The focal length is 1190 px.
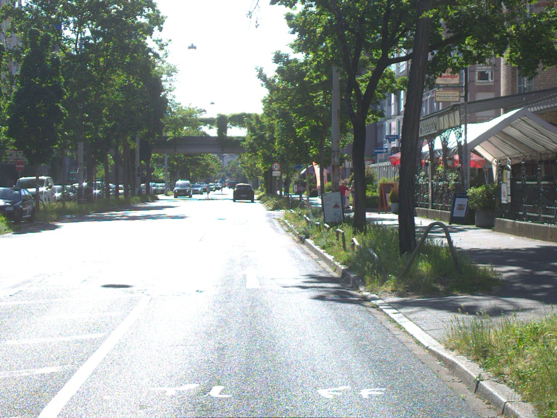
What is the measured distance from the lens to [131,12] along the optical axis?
225 ft

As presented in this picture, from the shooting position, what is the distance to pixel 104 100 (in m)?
72.0

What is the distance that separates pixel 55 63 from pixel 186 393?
46.0 metres

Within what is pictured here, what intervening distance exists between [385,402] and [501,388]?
865mm

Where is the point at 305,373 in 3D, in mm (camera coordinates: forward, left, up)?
(9882, -227, -1355)

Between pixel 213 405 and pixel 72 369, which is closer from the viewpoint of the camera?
pixel 213 405

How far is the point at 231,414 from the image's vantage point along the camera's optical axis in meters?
8.08

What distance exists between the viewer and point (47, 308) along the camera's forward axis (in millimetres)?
14834

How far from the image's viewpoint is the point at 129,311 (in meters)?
14.6

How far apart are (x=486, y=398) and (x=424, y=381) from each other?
0.78 metres

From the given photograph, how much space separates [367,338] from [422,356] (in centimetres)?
130

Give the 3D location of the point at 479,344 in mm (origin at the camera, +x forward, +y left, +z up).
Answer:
(10589, -1781, -1191)

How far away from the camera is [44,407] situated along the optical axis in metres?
8.23

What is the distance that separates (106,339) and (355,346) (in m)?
2.48

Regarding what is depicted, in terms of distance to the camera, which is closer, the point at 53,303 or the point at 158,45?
the point at 53,303

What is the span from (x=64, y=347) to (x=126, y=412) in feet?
11.0

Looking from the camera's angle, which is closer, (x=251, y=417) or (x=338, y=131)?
(x=251, y=417)

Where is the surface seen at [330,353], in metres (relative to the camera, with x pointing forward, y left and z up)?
(11.24, -0.49, -1.35)

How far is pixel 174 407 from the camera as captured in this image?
8306mm

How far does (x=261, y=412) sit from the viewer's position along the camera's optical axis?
8.21 meters

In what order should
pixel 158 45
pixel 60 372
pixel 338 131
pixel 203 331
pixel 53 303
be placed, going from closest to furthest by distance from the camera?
pixel 60 372, pixel 203 331, pixel 53 303, pixel 338 131, pixel 158 45

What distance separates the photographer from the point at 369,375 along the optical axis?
9838 millimetres

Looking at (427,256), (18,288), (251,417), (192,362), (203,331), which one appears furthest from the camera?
(427,256)
